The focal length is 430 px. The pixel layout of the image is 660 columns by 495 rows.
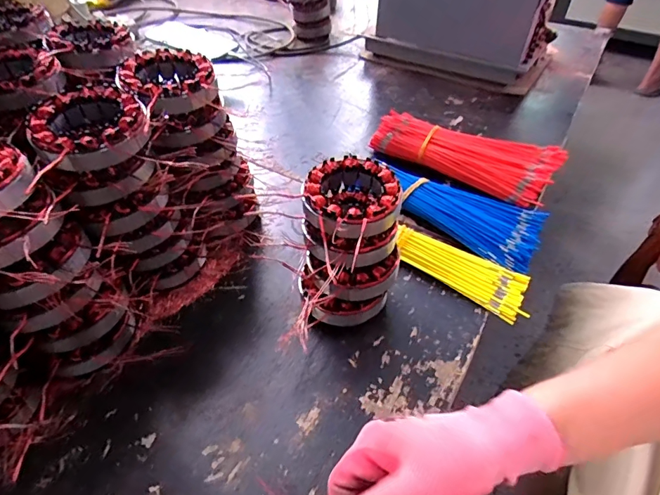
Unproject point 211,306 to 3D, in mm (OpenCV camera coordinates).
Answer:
(-122, 61, 443)

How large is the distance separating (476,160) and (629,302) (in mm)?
243

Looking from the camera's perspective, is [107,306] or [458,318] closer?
[107,306]

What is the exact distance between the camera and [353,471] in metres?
0.269

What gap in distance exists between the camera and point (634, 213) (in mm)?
1474

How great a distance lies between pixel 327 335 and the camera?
413 mm

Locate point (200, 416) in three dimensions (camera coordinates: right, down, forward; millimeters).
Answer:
(-109, 142, 360)

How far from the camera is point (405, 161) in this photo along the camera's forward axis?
61.3 centimetres

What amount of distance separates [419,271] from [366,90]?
19.01 inches

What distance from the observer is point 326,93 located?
2.601ft

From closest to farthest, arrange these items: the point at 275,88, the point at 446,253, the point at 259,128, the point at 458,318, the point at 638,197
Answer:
the point at 458,318, the point at 446,253, the point at 259,128, the point at 275,88, the point at 638,197

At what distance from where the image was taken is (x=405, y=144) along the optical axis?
598mm

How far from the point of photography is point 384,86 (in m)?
0.820

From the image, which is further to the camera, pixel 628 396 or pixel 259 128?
pixel 259 128

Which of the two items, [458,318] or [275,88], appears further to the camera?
[275,88]

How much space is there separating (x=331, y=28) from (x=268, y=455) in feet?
3.103

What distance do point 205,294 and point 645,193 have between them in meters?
1.733

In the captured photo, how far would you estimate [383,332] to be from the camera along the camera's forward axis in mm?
419

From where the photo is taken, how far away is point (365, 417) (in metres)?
0.357

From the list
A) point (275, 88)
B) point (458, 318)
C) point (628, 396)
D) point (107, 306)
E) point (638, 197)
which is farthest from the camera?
point (638, 197)

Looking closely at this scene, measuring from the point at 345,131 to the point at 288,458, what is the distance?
50.9cm

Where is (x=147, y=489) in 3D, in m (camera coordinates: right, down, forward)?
(-0.136, 0.180, 0.319)

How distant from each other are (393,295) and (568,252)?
0.986m
